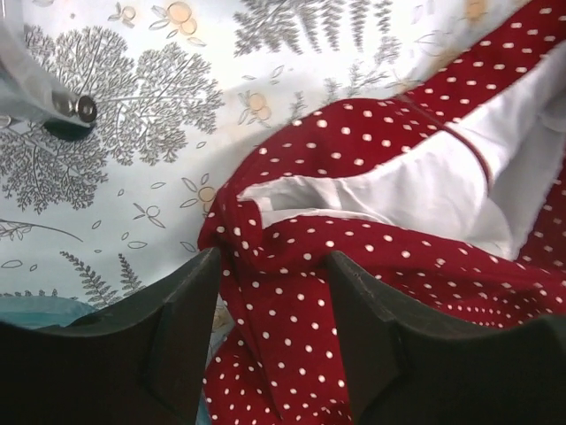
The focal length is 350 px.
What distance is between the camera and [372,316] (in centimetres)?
8.0

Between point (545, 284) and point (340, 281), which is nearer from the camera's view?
point (340, 281)

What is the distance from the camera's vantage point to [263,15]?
0.192m

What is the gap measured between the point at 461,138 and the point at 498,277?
7.6 centimetres

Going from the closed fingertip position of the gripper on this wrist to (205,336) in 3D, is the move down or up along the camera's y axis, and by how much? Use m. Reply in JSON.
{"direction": "down", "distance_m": 0.024}

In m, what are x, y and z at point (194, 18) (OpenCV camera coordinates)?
(-0.043, -0.103, 0.180)

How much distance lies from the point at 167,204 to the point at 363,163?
0.358ft

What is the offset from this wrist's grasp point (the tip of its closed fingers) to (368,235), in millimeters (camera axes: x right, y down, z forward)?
(44, -9, 11)

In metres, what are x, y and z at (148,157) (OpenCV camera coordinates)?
(-0.069, -0.031, 0.186)

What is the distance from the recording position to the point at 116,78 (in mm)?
172

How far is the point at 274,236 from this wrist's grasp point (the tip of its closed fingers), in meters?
0.017

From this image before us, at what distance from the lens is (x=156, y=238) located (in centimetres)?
19.7

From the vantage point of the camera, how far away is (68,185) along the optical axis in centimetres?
17.5

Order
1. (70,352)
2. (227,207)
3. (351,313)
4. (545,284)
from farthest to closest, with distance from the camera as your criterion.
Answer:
(545,284), (227,207), (351,313), (70,352)

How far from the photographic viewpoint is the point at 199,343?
110mm

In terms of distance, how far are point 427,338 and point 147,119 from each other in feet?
0.567

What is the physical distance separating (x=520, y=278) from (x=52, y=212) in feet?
0.784

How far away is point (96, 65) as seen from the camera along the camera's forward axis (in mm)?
168

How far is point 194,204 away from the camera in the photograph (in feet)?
0.660

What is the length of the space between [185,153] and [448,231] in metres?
0.154

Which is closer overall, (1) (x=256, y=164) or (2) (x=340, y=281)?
(2) (x=340, y=281)

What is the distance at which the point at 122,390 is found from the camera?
6.1cm

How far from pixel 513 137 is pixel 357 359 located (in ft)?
0.663

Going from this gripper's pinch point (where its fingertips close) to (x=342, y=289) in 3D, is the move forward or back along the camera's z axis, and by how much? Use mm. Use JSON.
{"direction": "back", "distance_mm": 33}

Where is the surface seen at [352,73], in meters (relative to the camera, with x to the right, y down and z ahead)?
(0.049, -0.091, 0.221)

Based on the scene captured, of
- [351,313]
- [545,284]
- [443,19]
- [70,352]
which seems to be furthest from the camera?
[443,19]

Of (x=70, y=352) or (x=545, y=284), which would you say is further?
(x=545, y=284)
